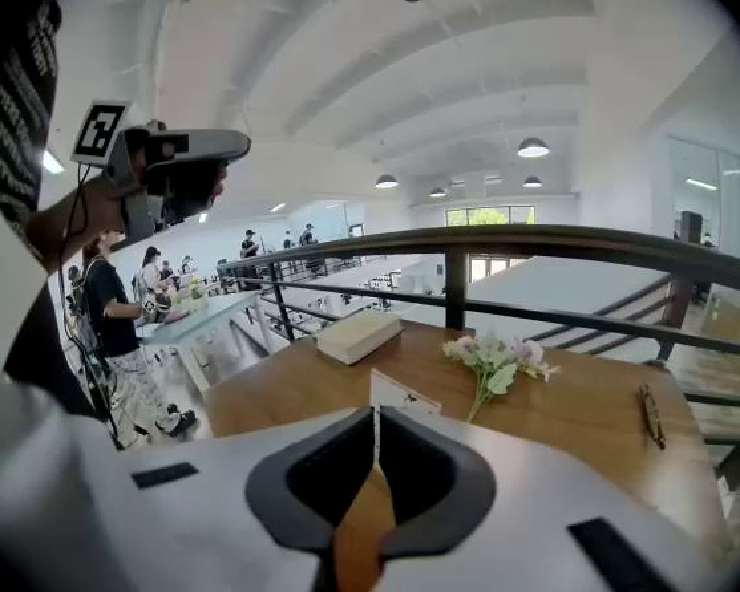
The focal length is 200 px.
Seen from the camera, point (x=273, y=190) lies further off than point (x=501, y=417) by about 11.9 feet.
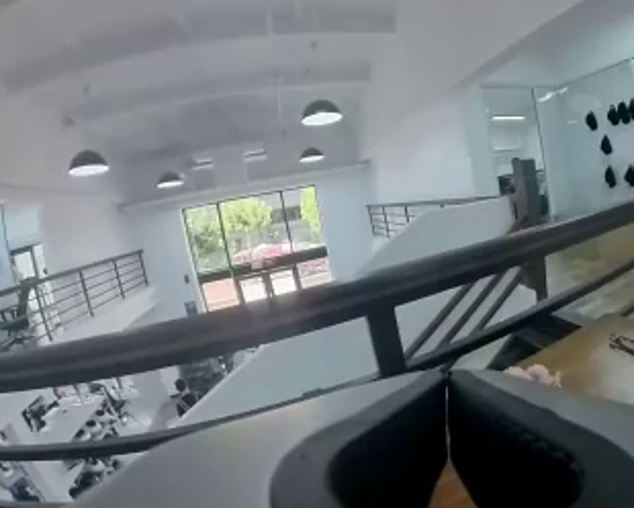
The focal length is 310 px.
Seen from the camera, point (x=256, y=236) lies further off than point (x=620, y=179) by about 13.8 feet.
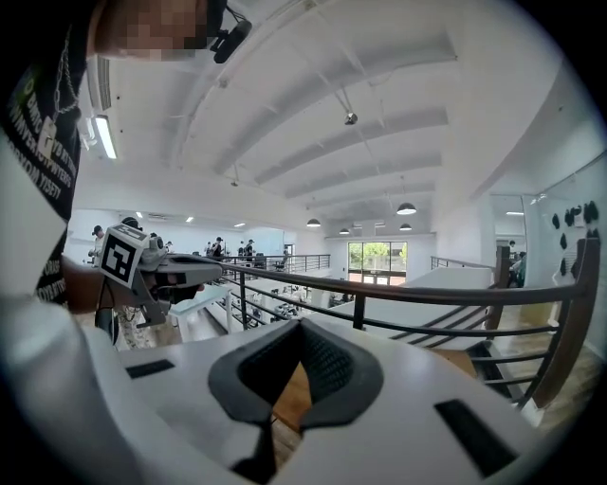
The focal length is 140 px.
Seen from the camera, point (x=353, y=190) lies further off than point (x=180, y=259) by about 15.9 feet.
